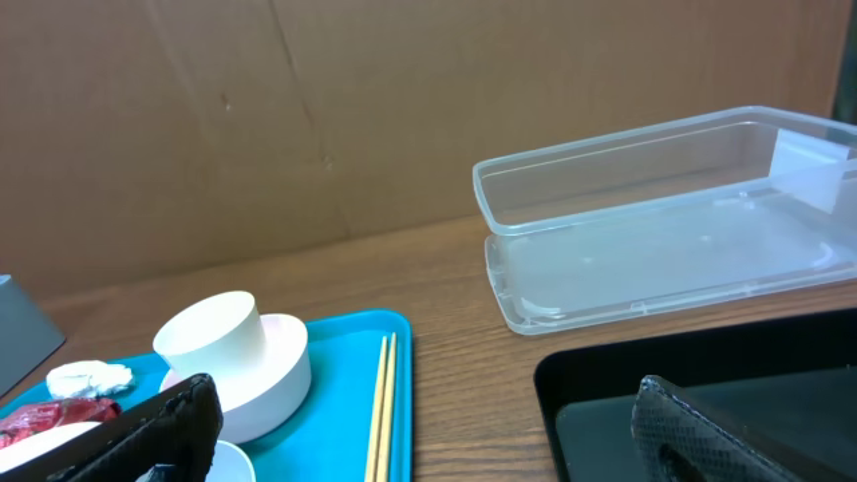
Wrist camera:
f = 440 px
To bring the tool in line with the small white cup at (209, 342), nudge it left.
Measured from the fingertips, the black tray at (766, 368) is 30.3 cm away.
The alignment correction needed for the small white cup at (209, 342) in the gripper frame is 15.5 cm left and 12.5 cm down.
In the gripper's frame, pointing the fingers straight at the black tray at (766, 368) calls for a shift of 22.7 cm right and 12.7 cm down.
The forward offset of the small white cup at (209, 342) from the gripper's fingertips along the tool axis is 17.9 cm.
